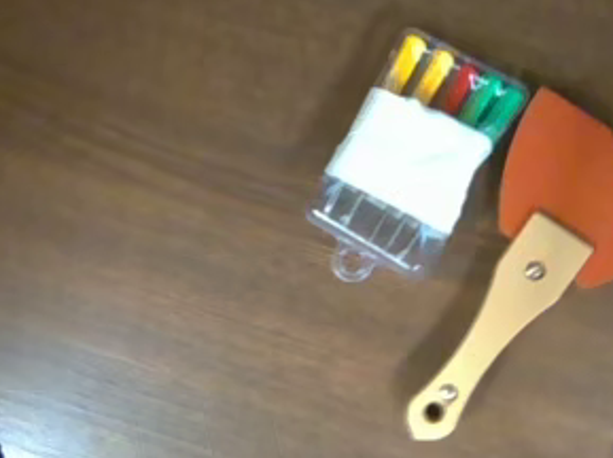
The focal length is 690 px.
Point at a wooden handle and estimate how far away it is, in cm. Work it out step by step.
Pixel: (539, 263)
Endpoints: (416, 437), (564, 230)
Apparent size = sqrt((564 - 416)**2 + (437 - 230)**2) = 254 px
Real size ~ 12.8 cm
Depth = focal length * real size / apparent size = 690 * 12.8 / 254 = 34.8 cm
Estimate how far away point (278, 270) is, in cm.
37.8
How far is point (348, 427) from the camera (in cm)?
37.3
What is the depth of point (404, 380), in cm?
36.8
